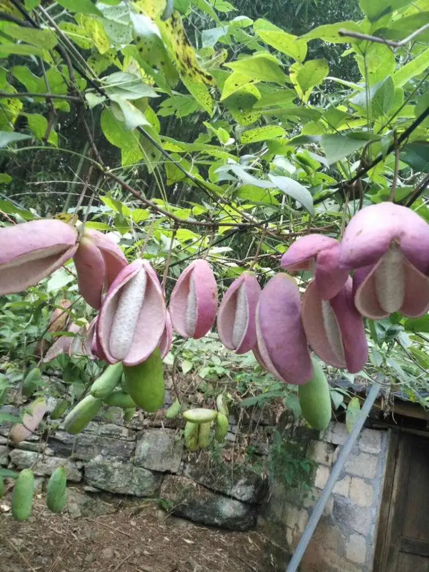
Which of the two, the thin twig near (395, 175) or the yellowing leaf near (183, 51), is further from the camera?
The yellowing leaf, it's more distant.
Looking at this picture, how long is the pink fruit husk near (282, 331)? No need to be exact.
Around 0.10 metres long.
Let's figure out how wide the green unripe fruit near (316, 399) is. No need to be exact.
0.03 metres wide.
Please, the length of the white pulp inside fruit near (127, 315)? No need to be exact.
It comes to about 0.09 metres.
